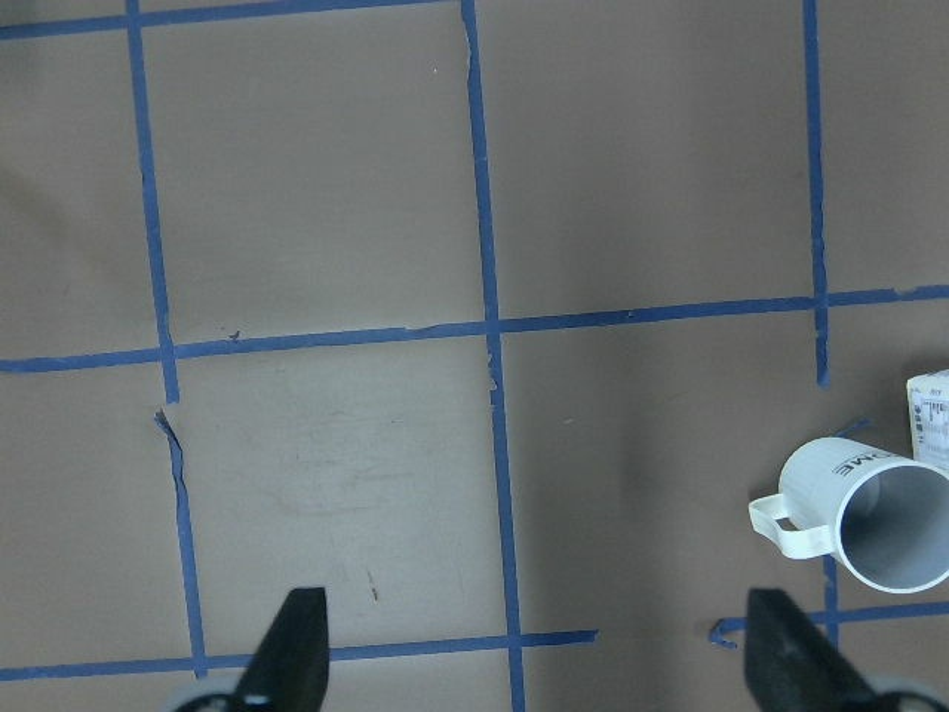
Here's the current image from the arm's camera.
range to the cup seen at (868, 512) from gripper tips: 446 mm
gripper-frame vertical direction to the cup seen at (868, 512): down
